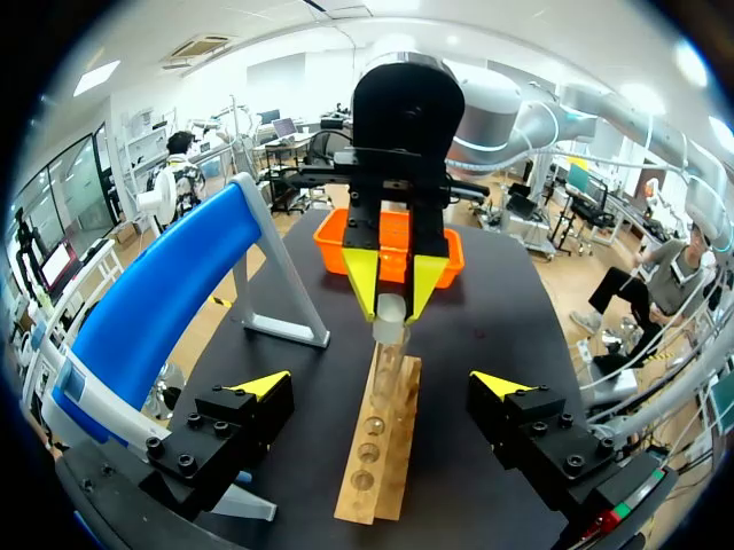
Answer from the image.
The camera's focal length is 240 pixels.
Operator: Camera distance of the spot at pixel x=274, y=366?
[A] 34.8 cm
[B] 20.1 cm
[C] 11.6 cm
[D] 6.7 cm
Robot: [A] 34.8 cm
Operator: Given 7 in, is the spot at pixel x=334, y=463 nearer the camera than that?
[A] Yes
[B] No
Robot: [B] No
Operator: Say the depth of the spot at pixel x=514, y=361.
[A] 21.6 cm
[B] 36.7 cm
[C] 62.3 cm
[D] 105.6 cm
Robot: [B] 36.7 cm
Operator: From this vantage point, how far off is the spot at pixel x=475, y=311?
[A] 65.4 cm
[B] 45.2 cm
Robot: [B] 45.2 cm
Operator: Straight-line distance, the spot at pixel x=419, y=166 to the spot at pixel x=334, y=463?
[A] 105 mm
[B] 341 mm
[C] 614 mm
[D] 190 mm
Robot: [B] 341 mm
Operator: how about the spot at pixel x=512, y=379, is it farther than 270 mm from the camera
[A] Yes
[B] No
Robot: [A] Yes
